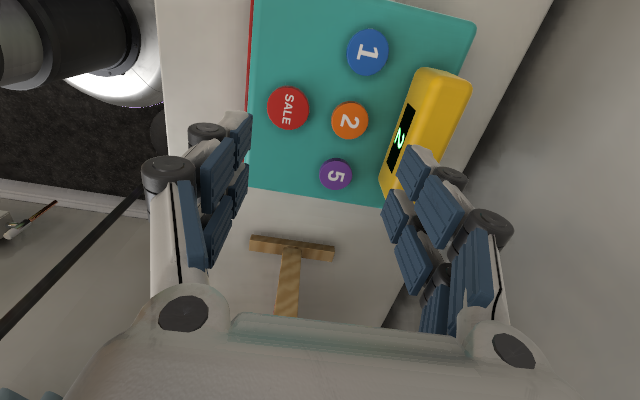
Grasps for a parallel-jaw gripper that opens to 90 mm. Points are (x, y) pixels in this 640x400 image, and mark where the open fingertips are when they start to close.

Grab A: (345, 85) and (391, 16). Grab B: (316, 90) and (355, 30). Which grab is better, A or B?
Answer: A

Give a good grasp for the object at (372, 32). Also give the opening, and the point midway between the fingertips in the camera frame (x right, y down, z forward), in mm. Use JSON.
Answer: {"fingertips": [[346, 81], [389, 20]], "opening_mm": 58, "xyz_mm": [40, -127, 248]}

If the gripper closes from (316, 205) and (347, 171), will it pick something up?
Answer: No

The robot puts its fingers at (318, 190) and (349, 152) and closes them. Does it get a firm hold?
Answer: Yes

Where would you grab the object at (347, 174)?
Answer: [[309, 175], [360, 169]]

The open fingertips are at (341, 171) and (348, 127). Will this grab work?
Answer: No

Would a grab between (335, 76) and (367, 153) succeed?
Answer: No

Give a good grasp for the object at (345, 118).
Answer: [[336, 148], [363, 85]]

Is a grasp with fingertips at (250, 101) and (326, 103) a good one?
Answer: Yes

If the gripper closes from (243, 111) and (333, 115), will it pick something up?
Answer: No

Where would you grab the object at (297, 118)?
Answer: [[256, 95], [319, 117]]

